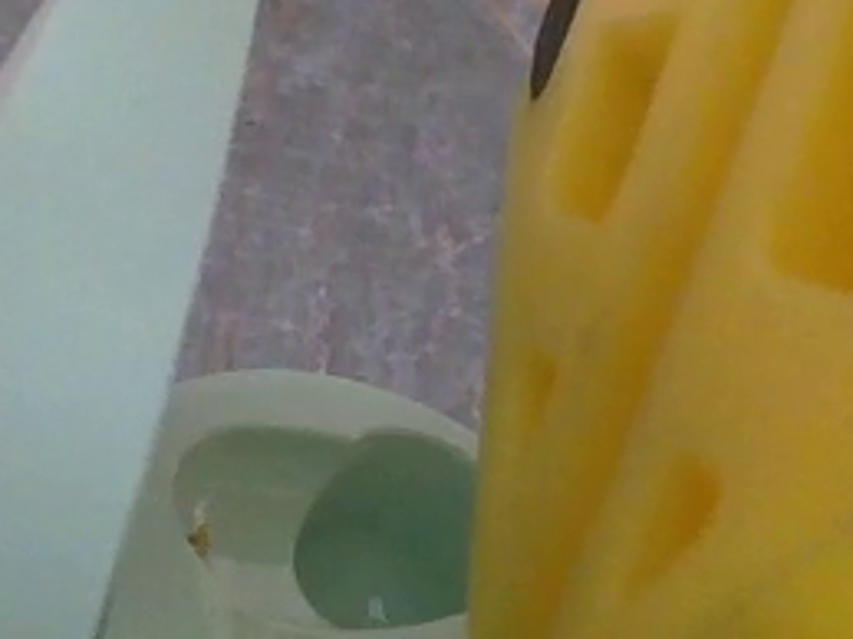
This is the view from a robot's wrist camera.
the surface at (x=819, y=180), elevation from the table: 346 millimetres
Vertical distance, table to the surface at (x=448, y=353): 0 millimetres
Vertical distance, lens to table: 372 millimetres
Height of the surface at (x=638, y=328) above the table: 334 millimetres
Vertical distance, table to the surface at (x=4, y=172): 335 millimetres
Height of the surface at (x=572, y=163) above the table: 330 millimetres
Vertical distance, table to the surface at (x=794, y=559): 343 millimetres
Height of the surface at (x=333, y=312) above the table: 0 millimetres
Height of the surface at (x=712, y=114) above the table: 341 millimetres
